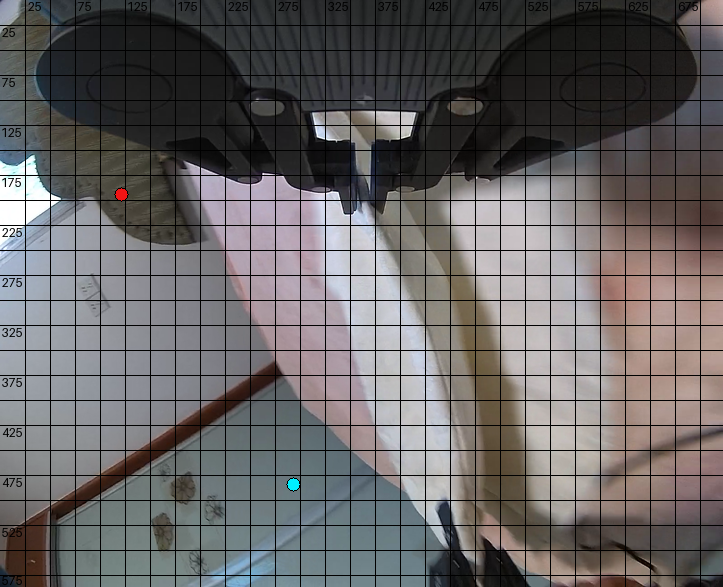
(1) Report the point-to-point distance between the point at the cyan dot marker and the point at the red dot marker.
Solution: 1205 millimetres
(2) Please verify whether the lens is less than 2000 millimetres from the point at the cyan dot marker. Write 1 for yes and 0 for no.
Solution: 1
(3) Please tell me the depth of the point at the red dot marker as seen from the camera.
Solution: 1010 millimetres
